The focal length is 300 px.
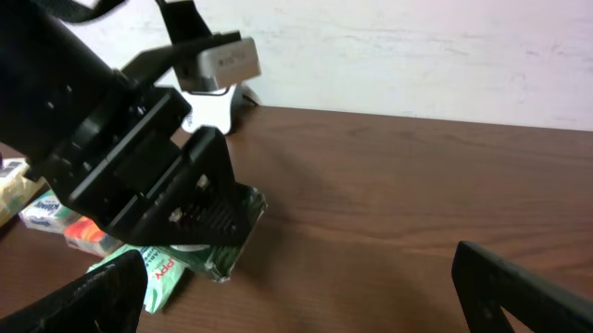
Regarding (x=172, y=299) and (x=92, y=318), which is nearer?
(x=92, y=318)

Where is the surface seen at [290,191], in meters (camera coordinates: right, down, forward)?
(-0.004, 0.033, 0.383)

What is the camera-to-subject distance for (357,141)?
49.0 cm

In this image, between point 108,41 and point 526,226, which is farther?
point 108,41

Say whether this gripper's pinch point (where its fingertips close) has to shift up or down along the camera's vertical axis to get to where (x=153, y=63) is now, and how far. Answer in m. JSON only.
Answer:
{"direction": "up", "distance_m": 0.086}

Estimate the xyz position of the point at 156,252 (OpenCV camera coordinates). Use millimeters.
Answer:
(-119, 75, 258)

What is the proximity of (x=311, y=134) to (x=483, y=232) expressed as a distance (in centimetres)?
28.5

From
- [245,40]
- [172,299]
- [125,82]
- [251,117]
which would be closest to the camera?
[125,82]

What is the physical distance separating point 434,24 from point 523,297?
1.719 feet

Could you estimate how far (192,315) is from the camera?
0.800ft

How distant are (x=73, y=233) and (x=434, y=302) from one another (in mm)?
338

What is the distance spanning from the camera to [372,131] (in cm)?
52.3

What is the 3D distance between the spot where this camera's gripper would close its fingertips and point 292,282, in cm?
19.0

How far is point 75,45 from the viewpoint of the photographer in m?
0.13

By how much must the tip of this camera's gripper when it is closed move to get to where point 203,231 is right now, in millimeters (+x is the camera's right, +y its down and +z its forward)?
(-48, 1, 65)

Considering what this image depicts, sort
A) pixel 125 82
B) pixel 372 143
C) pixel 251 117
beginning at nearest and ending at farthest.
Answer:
pixel 125 82, pixel 372 143, pixel 251 117

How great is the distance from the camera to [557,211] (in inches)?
13.96

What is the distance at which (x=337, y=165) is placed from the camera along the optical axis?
43.4cm

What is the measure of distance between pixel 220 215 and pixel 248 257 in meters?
0.14

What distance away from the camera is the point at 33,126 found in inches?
4.70

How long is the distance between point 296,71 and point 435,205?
0.35 m

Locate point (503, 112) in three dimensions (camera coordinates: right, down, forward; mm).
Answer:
(381, -96, 541)

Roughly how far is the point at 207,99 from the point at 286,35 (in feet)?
0.61

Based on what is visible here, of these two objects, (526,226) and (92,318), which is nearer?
(92,318)

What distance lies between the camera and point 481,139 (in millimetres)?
504

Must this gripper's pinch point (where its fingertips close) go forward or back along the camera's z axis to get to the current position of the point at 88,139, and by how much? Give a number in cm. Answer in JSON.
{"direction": "forward", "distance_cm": 3.2}

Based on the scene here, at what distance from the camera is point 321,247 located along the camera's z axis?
305 millimetres
